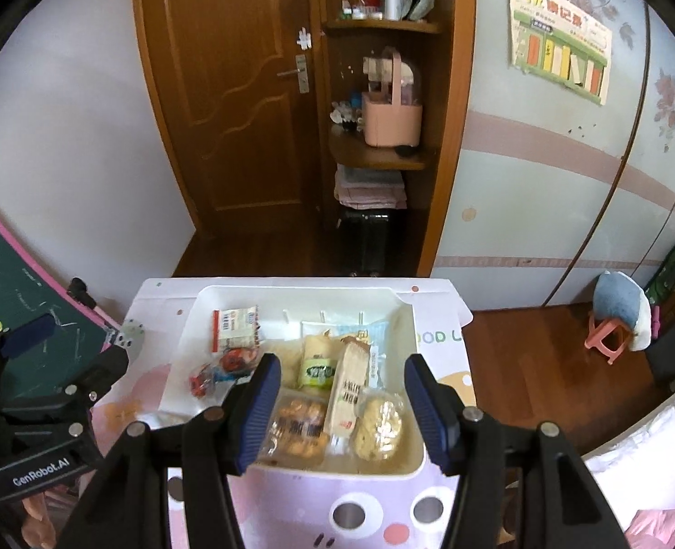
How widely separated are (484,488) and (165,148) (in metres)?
1.679

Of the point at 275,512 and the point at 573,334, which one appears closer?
the point at 275,512

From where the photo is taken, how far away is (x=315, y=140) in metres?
1.247

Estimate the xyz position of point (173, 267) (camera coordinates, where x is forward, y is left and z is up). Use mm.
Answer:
(1385, 933, 49)

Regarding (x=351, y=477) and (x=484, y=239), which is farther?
(x=484, y=239)

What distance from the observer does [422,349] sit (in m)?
0.403

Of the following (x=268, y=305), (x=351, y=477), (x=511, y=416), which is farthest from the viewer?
(x=511, y=416)

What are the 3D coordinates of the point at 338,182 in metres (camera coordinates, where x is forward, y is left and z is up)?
(1.104, -0.002, 0.379)

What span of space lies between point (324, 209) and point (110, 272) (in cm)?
114.7

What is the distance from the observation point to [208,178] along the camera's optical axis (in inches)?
54.37

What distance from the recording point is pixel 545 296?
1.123 metres

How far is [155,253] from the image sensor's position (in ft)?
3.993

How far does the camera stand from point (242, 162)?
132.8cm

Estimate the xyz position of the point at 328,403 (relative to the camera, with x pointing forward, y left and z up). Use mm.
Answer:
(309, 12, -154)

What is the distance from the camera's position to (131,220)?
101.8 cm

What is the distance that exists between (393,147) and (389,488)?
875 millimetres

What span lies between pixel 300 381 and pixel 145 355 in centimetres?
31.2

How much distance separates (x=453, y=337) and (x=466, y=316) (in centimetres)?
21.4

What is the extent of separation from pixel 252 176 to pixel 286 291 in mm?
1206

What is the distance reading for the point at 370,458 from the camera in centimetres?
27.7

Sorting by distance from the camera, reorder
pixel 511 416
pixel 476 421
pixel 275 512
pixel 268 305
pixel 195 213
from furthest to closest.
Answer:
pixel 195 213 > pixel 511 416 > pixel 268 305 > pixel 275 512 > pixel 476 421

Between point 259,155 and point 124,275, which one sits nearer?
point 124,275

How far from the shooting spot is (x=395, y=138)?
78.5 cm
